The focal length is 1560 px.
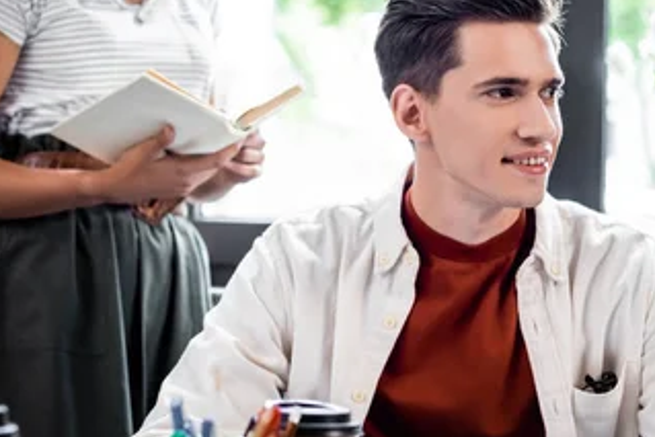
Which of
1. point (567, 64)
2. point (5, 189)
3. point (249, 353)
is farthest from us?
point (567, 64)

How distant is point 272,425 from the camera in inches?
42.7

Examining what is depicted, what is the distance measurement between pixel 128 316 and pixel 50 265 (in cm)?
14

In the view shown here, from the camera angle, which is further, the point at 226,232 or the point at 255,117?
the point at 226,232

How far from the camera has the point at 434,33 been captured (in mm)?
1939

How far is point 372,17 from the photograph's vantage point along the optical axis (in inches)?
122

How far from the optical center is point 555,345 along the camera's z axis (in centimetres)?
180

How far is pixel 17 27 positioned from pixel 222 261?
0.92 metres

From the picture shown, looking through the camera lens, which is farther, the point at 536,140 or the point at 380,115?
the point at 380,115

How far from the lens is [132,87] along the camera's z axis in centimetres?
197

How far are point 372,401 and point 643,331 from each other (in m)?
0.32

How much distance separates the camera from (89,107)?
2.05 metres

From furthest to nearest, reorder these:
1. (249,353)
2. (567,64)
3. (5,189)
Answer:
(567,64)
(5,189)
(249,353)

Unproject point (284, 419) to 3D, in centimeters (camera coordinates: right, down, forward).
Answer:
(-3, 14, 111)

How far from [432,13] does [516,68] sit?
0.14m

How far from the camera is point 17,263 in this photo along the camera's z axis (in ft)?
7.44

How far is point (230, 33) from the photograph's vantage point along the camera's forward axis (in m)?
3.13

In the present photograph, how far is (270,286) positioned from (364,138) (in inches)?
50.2

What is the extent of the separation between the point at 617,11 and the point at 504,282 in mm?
1289

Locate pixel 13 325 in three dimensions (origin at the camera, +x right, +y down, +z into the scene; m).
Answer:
(-0.45, 0.15, 2.24)

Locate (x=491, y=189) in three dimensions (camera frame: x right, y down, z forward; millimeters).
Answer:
(195, -34, 1848)

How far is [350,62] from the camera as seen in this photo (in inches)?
123
